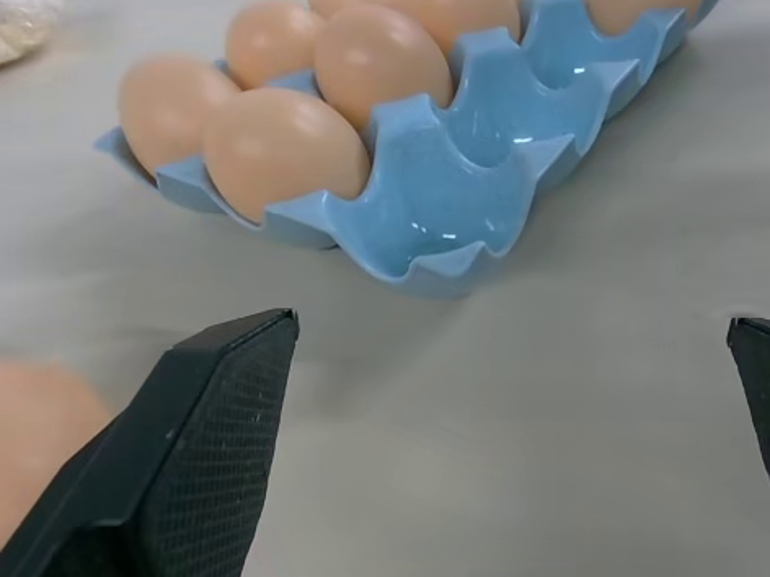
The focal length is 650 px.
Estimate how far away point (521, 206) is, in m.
0.182
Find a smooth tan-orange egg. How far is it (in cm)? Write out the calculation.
Location: (279, 145)
Endpoints: (206, 168), (355, 131)
Apparent span = sqrt((355 - 206)^2 + (168 - 131)^2) = 154 px
Actual span ≈ 4.1 cm
Distance from the camera = focal length * actual span / apparent span = 650 * 4.1 / 154 = 17.3 cm
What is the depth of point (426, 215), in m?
0.178
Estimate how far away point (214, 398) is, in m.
0.070
